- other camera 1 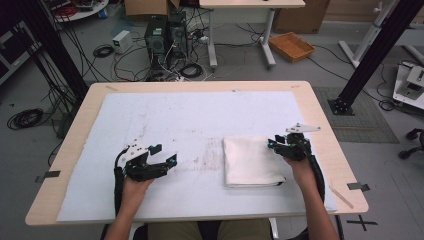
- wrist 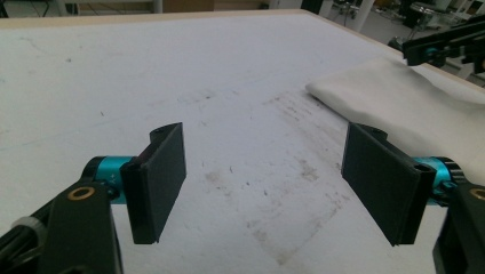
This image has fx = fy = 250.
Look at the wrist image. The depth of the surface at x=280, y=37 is four hundred thirty-one millimetres.
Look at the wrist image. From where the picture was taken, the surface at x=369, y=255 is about one hundred fifty-one millimetres away.
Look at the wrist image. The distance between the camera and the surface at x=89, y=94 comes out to two hundred twenty millimetres.
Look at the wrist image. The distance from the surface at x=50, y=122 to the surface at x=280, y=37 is three hundred sixty-two millimetres.
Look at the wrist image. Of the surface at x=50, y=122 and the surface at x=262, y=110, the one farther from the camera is the surface at x=262, y=110.
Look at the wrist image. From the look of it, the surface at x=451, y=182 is seventy-five millimetres from the camera.
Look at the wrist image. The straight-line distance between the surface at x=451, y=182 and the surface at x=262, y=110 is one hundred eighty-five millimetres.
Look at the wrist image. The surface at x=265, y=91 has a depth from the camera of two hundred eighty millimetres.
